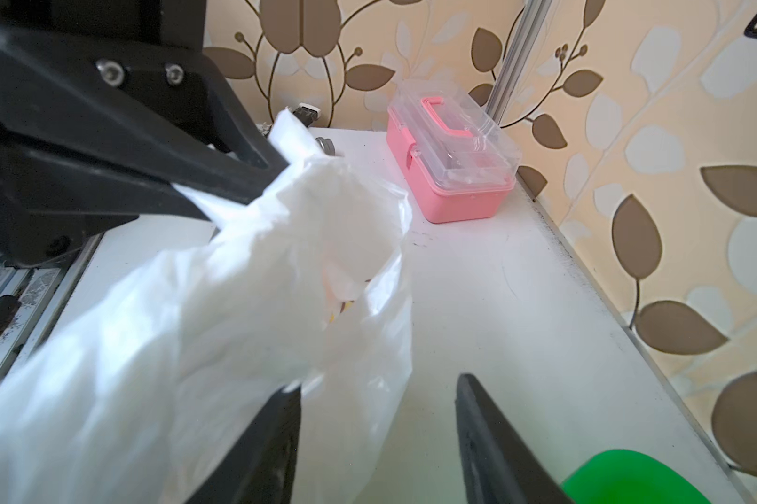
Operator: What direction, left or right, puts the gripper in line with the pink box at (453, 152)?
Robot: Right.
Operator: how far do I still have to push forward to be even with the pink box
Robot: Approximately 42.0 cm.
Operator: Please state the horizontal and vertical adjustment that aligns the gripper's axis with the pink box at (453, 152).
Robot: Right: 11.8 cm / down: 4.9 cm.
